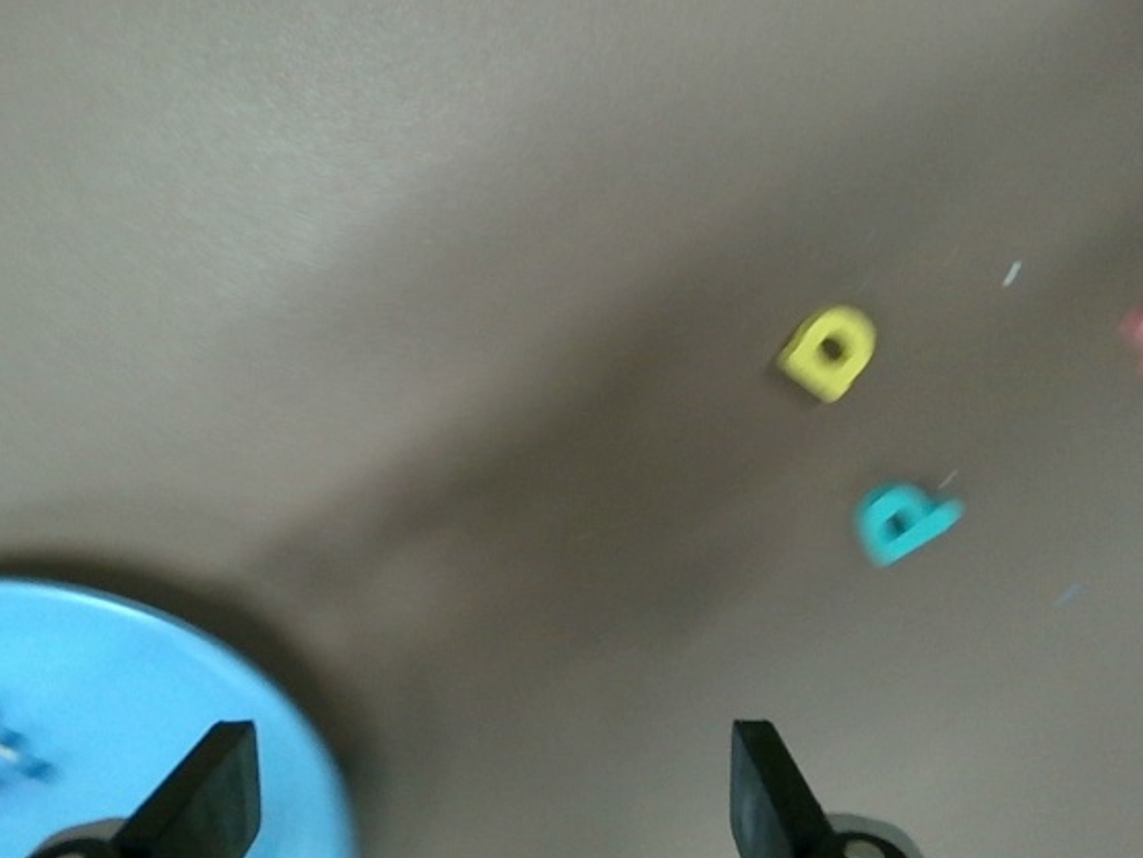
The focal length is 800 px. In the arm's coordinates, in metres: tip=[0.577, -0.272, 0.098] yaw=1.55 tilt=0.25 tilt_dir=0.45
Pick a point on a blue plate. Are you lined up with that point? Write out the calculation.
Blue plate: at (42, 703)
Spot straight below the gripper: (478, 527)
Gap right in the image ≈ -0.142 m
Gap up in the image ≈ -0.047 m
Image right, in the arm's axes = (cos(yaw), sin(yaw)) = (cos(1.55), sin(1.55)) = (0.021, 1.000)
Image up, in the arm's axes = (-sin(yaw), cos(yaw)) = (-1.000, 0.021)
Move = gap right × image right + gap up × image up = -0.142 × (0.021, 1.000) + (-0.047) × (-1.000, 0.021) = (0.044, -0.143) m
New position = tip + move = (0.577, -0.272) + (0.044, -0.143) = (0.621, -0.415) m
Distance to move = √(0.044² + (-0.143)²) = 0.150 m
Lined up (within 0.02 m)? 0.150 ≥ 0.02, so no
